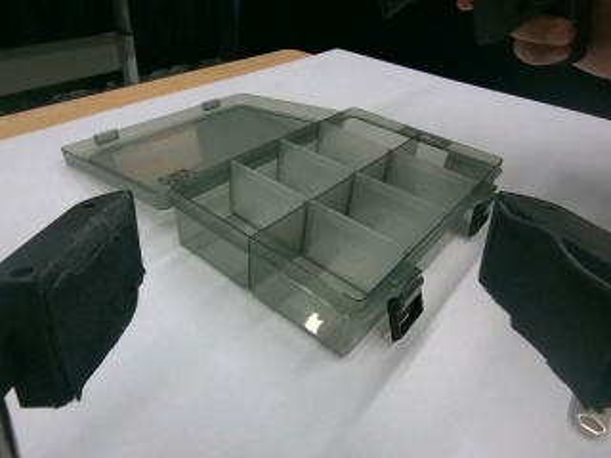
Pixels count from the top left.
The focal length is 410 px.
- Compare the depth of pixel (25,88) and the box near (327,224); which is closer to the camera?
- the box near (327,224)
